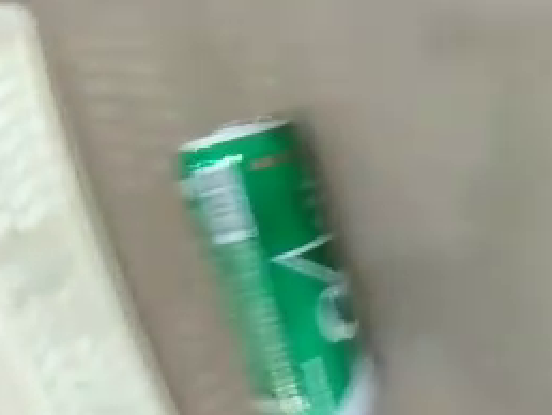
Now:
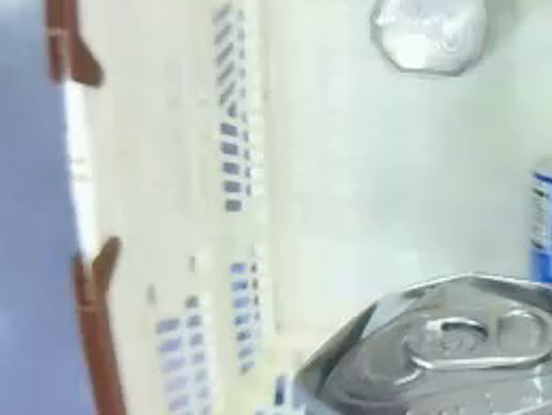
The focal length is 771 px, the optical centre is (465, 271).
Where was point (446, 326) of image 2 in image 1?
moved
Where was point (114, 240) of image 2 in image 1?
out of view
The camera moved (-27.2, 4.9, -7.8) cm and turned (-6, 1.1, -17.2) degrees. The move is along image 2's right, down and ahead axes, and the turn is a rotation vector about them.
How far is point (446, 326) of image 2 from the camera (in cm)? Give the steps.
Same point in image 1: it moved, so can't triangulate
Depth by eye ≈ 12.4 cm
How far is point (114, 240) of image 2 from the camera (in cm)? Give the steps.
Same point in image 1: out of view, so can't triangulate
Depth by eye ≈ 31.5 cm
